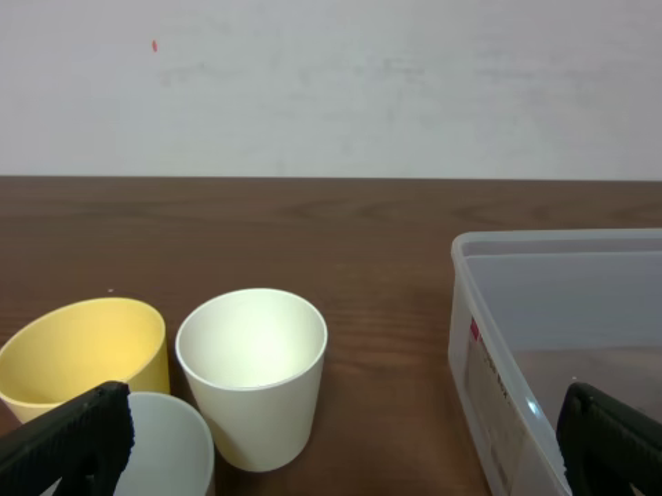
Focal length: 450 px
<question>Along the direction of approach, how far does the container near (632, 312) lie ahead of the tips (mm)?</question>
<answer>205 millimetres</answer>
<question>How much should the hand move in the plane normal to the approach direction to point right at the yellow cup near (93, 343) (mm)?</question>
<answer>Left: 143 millimetres, then down: 91 millimetres</answer>
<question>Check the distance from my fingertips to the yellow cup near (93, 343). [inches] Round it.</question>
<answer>9 inches</answer>
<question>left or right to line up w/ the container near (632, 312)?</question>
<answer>Right</answer>
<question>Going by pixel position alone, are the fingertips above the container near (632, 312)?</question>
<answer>No</answer>
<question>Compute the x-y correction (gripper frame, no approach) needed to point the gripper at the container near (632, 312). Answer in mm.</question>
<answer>Right: 217 millimetres, then down: 115 millimetres</answer>
